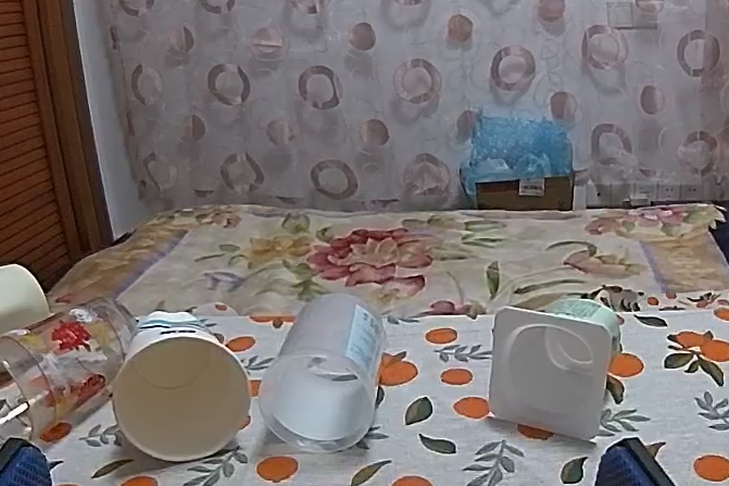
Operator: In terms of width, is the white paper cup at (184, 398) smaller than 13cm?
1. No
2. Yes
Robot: 2
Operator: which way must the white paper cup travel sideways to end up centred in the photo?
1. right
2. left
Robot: 1
